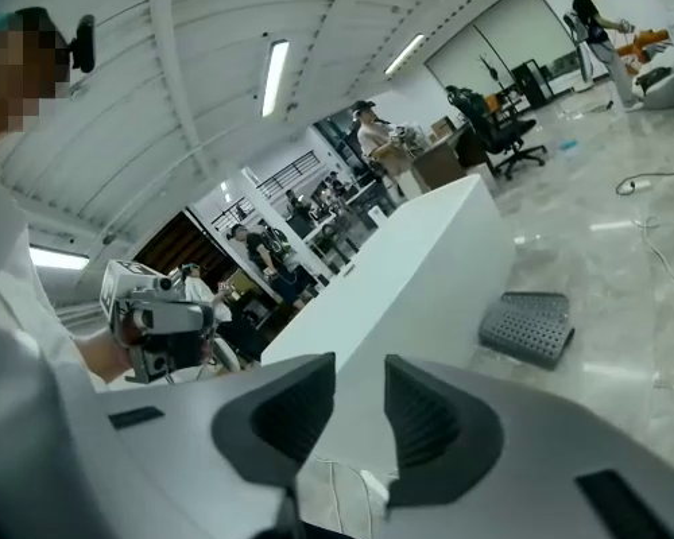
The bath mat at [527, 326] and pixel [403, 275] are 58 centimetres apart.
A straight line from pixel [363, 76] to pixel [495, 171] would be 376 centimetres long.
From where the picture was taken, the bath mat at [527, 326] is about 60 centimetres away.
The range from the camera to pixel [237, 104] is 217 centimetres.
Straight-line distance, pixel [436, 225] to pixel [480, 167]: 211 centimetres.
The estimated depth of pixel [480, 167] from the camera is 199 centimetres.
